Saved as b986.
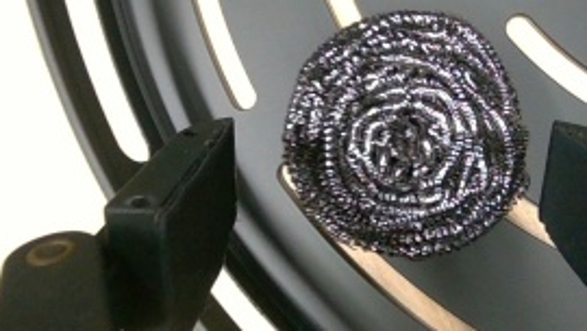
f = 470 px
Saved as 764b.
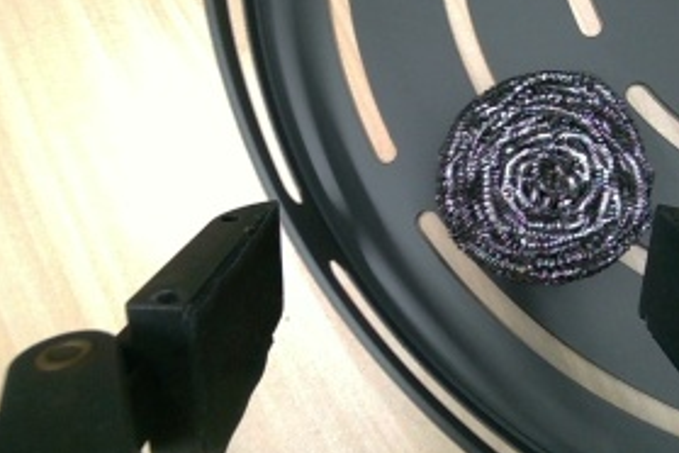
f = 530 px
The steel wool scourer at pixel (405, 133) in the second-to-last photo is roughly 2.1 inches across.
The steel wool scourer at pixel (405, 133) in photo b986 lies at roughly 4.1 inches from the camera.
